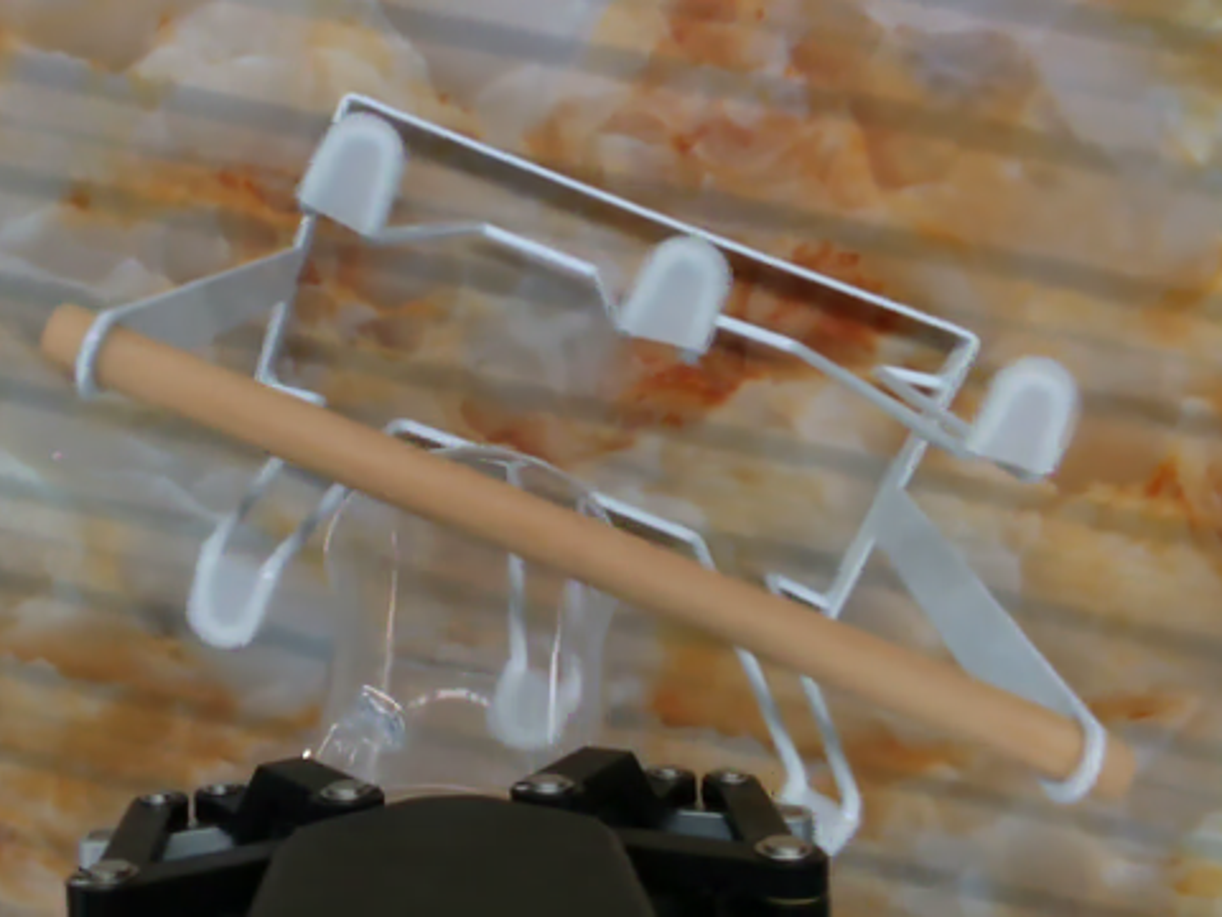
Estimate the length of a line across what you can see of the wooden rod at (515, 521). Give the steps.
Actual size ≈ 22.6 cm
Edge pixels: (99, 350), (1079, 753)
Size in the image = √((1079 − 99)² + (753 − 350)²) = 1060 px
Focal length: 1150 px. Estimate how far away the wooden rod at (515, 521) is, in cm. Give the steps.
Distance = focal length × actual size ÷ size in the image = 1150 × 22.6 ÷ 1060 = 24.5 cm
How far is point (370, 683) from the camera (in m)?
0.47
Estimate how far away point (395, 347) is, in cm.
43.4
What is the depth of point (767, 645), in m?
0.25
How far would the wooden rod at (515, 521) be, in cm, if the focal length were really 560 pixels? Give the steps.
Distance = focal length × actual size ÷ size in the image = 560 × 22.6 ÷ 1060 = 11.9 cm
